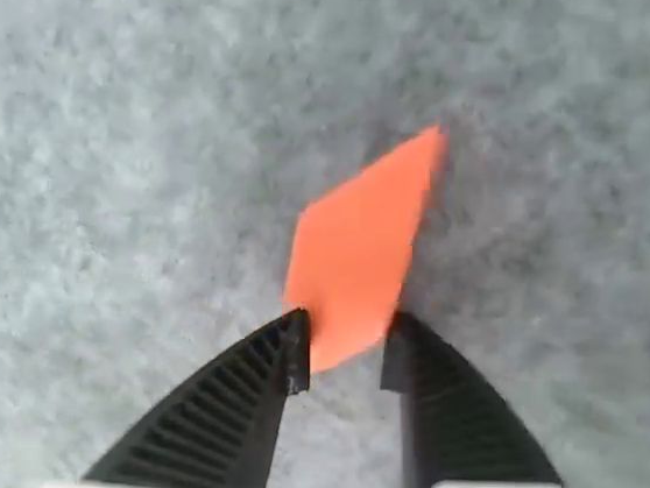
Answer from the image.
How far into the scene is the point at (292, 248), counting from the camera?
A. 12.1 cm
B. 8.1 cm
A
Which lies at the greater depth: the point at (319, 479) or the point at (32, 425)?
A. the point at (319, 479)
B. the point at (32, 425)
B
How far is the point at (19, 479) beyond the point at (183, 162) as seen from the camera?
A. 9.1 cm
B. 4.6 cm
B
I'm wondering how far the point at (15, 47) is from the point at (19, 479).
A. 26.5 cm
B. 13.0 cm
B
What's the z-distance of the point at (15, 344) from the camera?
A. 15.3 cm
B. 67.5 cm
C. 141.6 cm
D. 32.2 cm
A
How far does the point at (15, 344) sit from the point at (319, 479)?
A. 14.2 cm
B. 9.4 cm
B
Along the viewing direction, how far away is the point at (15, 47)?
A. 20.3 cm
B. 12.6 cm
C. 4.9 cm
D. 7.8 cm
B
